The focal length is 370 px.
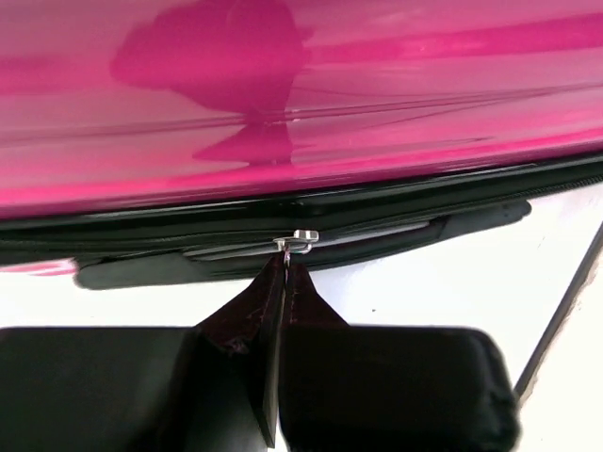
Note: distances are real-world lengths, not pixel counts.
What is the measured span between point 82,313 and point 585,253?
35.2cm

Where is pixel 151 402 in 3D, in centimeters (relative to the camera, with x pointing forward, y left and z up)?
(3.0, 1.2, -1.4)

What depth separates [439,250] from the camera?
0.259 meters

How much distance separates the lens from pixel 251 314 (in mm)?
90

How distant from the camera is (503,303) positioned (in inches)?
10.11

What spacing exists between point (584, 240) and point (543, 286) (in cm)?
5.5

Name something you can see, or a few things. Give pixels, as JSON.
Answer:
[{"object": "magenta shell", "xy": [301, 104]}]

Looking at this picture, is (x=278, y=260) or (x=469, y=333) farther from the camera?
(x=278, y=260)

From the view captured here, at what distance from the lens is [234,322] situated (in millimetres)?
84

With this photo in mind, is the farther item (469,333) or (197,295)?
(197,295)

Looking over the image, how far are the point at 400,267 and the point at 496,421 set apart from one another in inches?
9.01

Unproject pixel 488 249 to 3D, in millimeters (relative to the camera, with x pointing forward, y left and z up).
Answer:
(265, -135, -14)

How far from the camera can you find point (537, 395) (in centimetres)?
24.1

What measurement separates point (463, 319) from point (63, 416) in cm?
25.9

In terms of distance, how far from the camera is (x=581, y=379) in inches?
9.76

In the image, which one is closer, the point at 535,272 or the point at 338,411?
the point at 338,411

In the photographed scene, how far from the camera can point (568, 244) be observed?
27.6 centimetres

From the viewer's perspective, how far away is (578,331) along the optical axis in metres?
0.256
